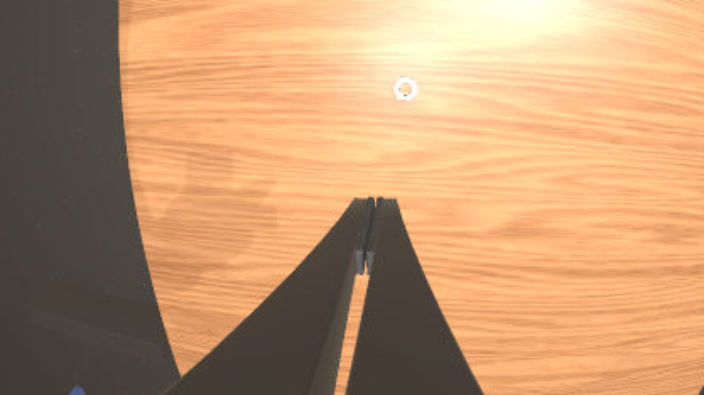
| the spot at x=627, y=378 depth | 18.4 in |
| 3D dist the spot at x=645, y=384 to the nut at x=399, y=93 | 21.8 in |
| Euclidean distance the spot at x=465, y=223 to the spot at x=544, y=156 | 4.1 in |
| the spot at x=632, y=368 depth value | 18.1 in |
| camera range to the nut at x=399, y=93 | 14.3 in |
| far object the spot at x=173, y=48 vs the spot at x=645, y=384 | the spot at x=645, y=384 |
